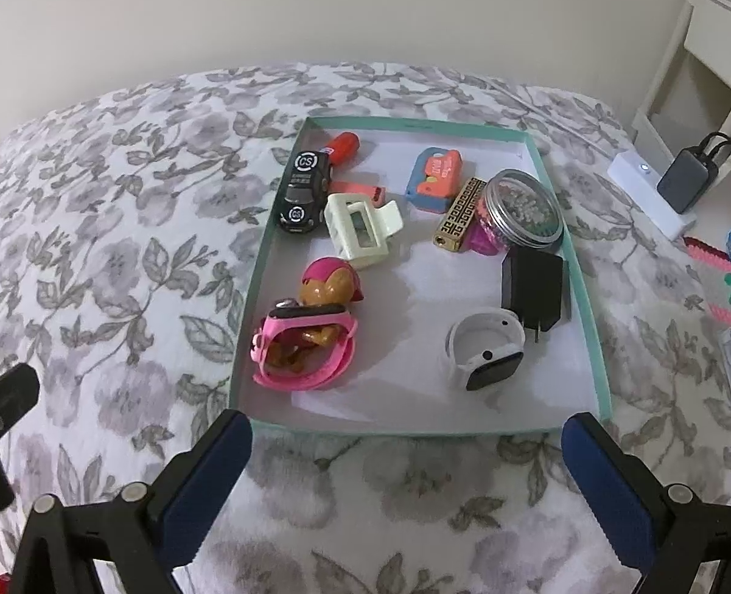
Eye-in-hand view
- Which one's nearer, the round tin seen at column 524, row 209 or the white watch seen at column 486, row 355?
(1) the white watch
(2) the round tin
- (1) the white watch
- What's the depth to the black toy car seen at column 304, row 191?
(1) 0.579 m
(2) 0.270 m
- (2) 0.270 m
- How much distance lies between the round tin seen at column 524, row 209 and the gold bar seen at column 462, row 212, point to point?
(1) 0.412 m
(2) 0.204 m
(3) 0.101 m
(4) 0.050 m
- (4) 0.050 m
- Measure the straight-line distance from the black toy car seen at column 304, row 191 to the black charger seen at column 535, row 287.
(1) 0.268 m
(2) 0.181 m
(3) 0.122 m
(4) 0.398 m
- (2) 0.181 m
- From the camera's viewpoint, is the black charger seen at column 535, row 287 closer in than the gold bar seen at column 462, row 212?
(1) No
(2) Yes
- (2) Yes
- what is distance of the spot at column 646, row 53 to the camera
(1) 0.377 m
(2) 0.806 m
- (1) 0.377 m
